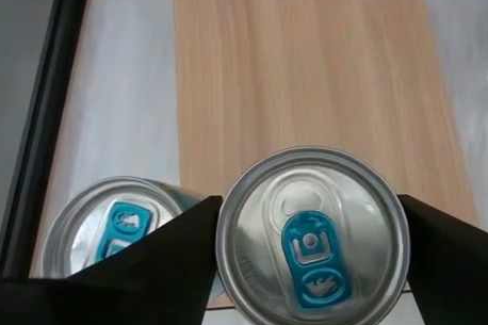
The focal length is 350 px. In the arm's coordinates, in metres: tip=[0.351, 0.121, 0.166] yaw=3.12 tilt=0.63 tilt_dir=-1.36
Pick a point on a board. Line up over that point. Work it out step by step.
Board: pixel (295, 61)
Where the gripper would land: (303, 209)
Gap right in the image: about -0.013 m
Gap up in the image: about 0.122 m
Image right, in the arm's axes = (cos(yaw), sin(yaw)) = (cos(3.12), sin(3.12)) = (-1.000, 0.022)
Image up, in the arm's axes = (-sin(yaw), cos(yaw)) = (-0.022, -1.000)
Move = gap right * image right + gap up * image up = -0.013 * (-1.000, 0.022) + 0.122 * (-0.022, -1.000) = (0.010, -0.122) m
New position = tip + move = (0.351, 0.121) + (0.010, -0.122) = (0.361, -0.001) m
Distance to move = sqrt(0.010^2 + (-0.122)^2) = 0.122 m
Lined up before the move (within 0.02 m)? 0.122 >= 0.02, so no
